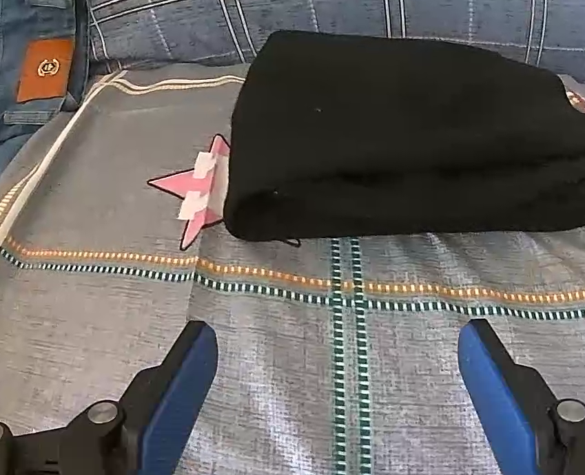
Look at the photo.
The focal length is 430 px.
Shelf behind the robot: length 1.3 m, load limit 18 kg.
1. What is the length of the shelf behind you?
1.3 m
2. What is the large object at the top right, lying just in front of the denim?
It is a folded piece of black cloth.
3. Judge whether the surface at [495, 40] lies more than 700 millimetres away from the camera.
no
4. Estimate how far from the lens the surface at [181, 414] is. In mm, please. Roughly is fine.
86
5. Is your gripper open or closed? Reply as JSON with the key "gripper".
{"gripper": "open"}
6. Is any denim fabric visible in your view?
Yes, there is blue denim along the top of the view.
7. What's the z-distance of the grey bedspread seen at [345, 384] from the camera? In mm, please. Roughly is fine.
174
